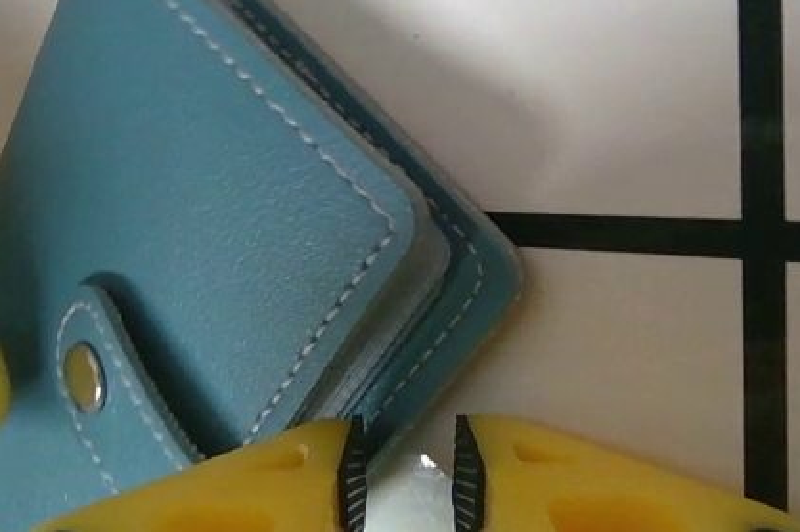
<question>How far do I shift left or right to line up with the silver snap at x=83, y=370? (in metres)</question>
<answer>0.045 metres to the left</answer>
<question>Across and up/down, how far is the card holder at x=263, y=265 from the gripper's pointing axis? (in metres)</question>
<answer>0.017 metres to the left, 0.024 metres up</answer>
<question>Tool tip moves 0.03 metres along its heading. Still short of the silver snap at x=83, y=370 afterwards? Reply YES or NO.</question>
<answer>NO</answer>
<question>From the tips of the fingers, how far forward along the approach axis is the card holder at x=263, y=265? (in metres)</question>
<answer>0.005 metres</answer>
